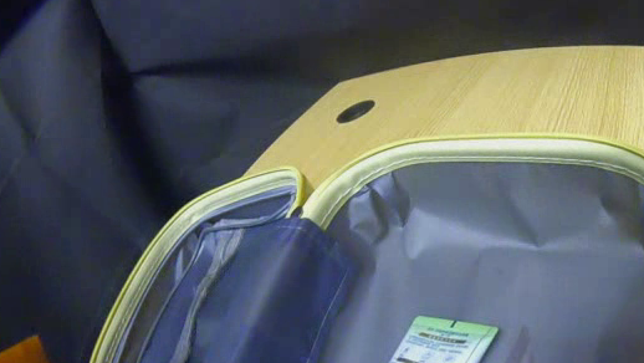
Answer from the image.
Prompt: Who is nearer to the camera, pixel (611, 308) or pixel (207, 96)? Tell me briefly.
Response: Measured from the camera, the closer of pixel (611, 308) and pixel (207, 96) is pixel (611, 308).

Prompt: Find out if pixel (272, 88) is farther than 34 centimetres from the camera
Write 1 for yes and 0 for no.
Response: 1

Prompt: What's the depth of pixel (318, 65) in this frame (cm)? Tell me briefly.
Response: Pixel (318, 65) appears at a camera distance of 68.5 centimetres.

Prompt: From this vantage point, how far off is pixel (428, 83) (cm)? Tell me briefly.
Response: Pixel (428, 83) has a depth from the camera of 52.7 centimetres.

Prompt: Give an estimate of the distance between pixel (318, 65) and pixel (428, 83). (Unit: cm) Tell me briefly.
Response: The actual distance between pixel (318, 65) and pixel (428, 83) is close to 22.9 centimetres.

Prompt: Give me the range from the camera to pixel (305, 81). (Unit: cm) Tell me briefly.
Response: Pixel (305, 81) sits 73.0 centimetres from the camera.

